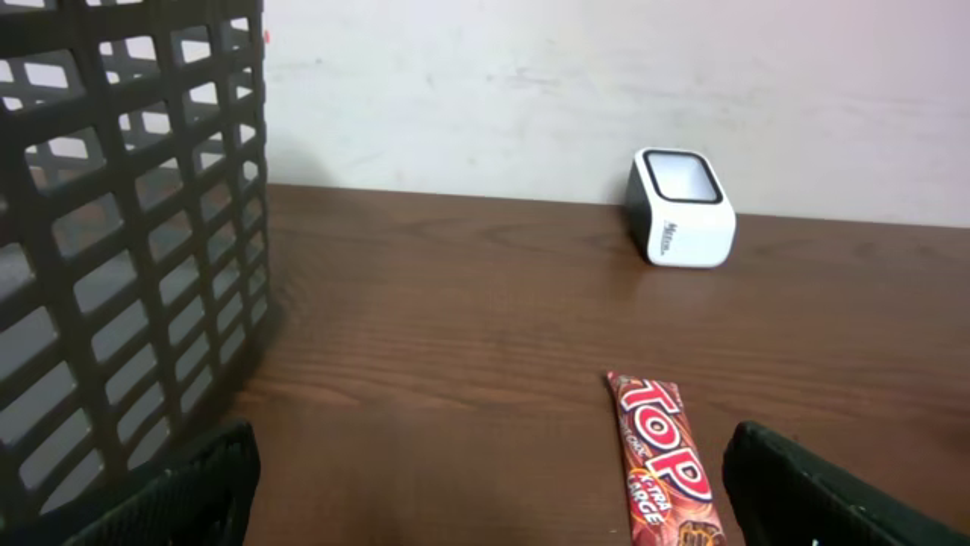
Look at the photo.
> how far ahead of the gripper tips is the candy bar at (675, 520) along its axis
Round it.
Looks like 4 in.
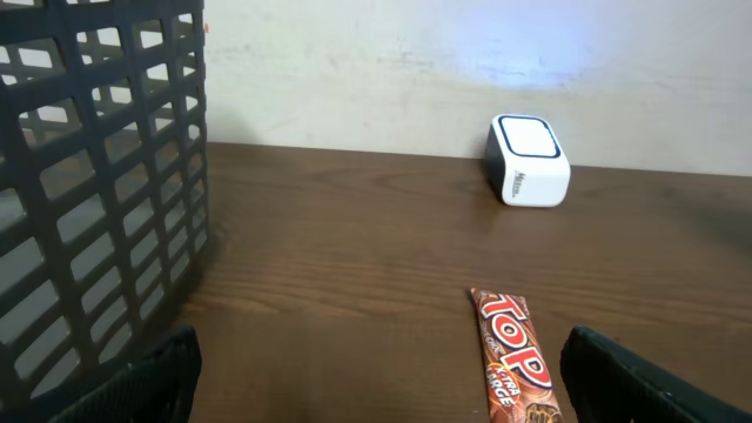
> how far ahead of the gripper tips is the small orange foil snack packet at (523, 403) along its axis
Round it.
Looks like 4 in.
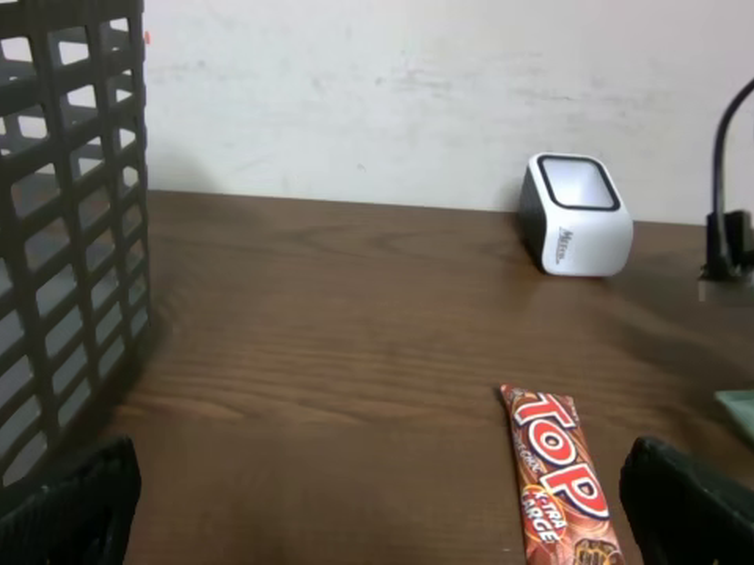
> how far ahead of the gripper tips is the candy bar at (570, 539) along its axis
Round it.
Looks like 4 in.
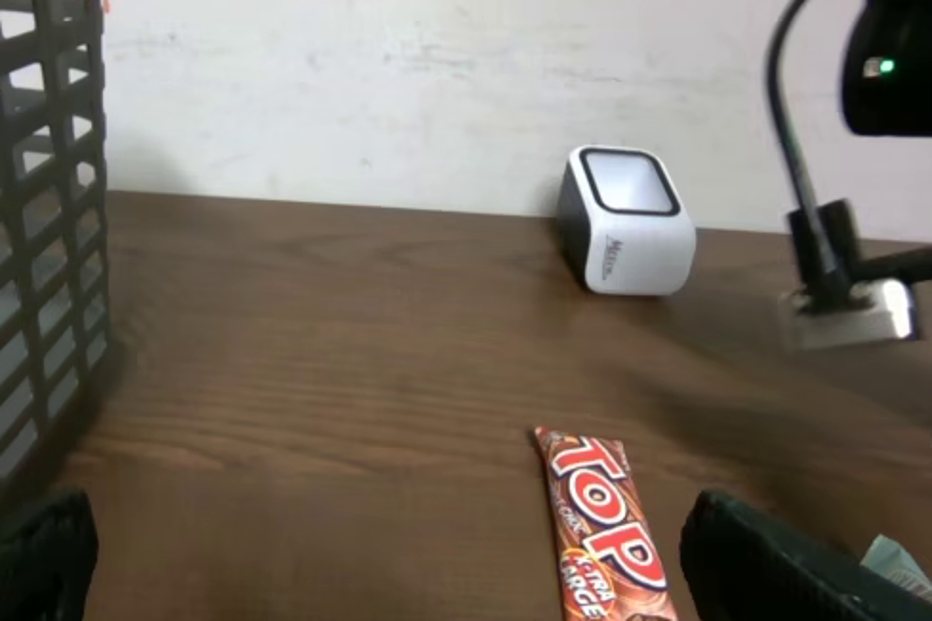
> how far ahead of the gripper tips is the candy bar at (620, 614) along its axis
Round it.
Looks like 4 in.
